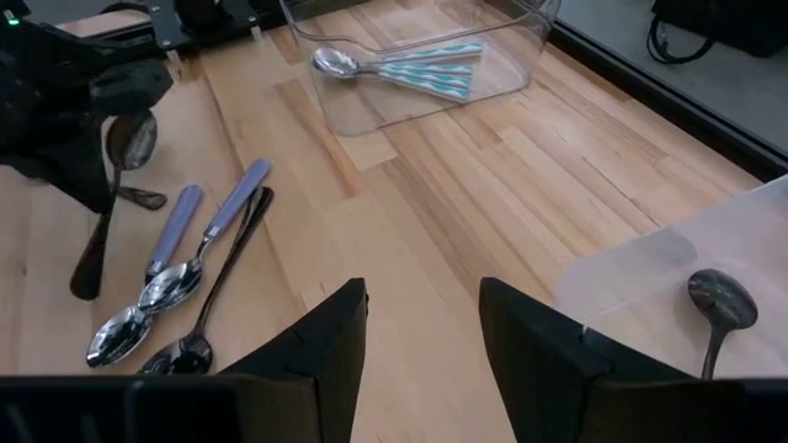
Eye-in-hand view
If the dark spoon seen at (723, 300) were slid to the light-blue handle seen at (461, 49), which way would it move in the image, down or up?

up

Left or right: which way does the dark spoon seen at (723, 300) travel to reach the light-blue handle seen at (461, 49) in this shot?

left

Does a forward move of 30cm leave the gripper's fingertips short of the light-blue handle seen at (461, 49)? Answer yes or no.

yes

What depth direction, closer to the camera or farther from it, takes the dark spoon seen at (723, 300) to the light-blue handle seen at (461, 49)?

farther

